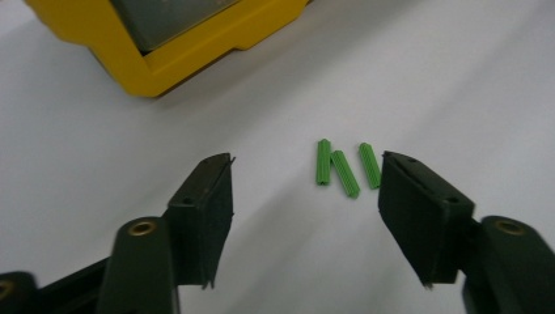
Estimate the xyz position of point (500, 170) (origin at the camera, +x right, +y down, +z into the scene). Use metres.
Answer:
(0.114, 0.007, 0.144)

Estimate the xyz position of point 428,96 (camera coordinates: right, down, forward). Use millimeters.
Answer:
(89, -36, 168)

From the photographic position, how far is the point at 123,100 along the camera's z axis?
0.175 m

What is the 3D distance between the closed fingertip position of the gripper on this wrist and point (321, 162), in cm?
3.5

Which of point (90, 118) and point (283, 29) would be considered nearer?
point (90, 118)

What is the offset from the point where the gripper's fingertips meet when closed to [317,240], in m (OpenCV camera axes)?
(0.009, 0.031, 0.018)

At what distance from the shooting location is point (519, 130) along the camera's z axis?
0.155m

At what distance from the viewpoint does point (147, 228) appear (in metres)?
0.065

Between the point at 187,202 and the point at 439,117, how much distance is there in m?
0.149

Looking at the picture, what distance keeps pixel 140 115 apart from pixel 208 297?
0.110m

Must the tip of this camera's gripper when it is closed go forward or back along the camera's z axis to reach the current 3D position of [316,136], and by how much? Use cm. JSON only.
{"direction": "forward", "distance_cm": 4.4}

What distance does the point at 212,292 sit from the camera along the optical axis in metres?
0.123

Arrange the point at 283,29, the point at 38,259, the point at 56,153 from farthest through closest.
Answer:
the point at 283,29 > the point at 56,153 > the point at 38,259

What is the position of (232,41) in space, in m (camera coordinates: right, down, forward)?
(-0.028, -0.072, 0.175)

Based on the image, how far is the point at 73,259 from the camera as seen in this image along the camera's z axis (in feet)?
0.430

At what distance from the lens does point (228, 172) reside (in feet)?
0.300

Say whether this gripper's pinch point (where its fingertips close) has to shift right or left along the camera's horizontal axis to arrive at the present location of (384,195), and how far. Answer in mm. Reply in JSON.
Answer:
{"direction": "right", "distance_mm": 27}

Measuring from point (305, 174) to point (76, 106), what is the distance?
14.7 cm

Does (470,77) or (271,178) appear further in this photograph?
(470,77)

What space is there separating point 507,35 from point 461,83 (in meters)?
0.058

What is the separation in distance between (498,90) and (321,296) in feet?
0.516

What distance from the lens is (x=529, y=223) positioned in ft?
0.432

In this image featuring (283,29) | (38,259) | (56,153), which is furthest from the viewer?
(283,29)

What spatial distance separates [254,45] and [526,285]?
0.183 m

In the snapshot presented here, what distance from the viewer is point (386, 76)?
176 millimetres

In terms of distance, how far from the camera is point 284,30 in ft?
0.650

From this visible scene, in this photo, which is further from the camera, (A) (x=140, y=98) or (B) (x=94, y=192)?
(A) (x=140, y=98)
